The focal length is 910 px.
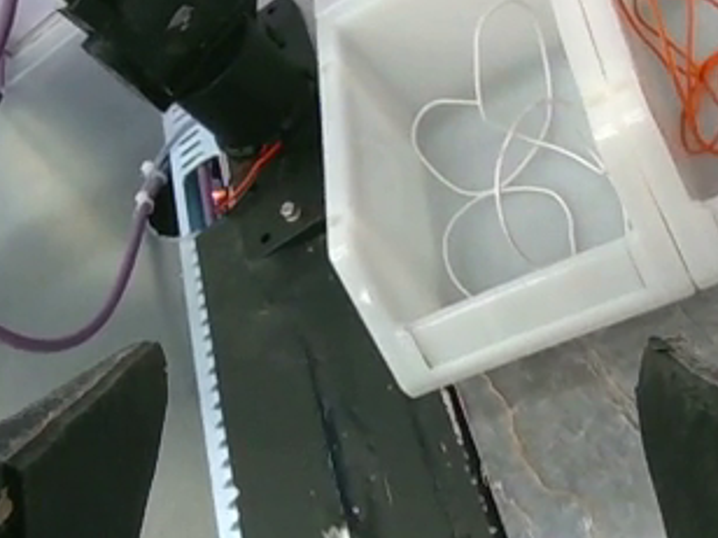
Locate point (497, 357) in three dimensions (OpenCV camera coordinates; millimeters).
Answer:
(53, 34, 348)

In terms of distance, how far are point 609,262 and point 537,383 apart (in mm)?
68

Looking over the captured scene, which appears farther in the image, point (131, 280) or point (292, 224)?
point (131, 280)

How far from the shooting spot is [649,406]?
0.144m

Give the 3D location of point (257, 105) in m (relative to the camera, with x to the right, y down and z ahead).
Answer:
(-0.054, -0.088, 0.496)

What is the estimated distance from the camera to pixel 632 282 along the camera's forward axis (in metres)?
0.322

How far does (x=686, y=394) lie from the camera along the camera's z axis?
125mm

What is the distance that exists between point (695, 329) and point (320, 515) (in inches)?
6.91

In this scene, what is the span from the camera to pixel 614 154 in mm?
307

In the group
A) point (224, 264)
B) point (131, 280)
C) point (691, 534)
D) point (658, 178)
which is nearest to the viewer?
point (691, 534)

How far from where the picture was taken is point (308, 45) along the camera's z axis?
1.769ft

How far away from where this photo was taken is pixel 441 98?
0.461 m

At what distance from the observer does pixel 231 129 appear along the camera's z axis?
503 mm

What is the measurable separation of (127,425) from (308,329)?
316 mm

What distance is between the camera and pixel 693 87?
0.381 meters

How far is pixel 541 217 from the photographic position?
1.311 ft

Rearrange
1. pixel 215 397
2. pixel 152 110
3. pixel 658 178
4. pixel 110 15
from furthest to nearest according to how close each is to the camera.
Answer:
pixel 152 110, pixel 215 397, pixel 110 15, pixel 658 178

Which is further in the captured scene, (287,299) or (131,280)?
(131,280)

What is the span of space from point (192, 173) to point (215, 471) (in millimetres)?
203

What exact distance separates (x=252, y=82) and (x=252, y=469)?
201 mm

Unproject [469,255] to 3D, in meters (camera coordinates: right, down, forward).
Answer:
(0.051, -0.006, 0.413)

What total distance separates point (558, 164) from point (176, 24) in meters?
0.192

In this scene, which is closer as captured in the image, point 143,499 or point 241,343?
point 143,499
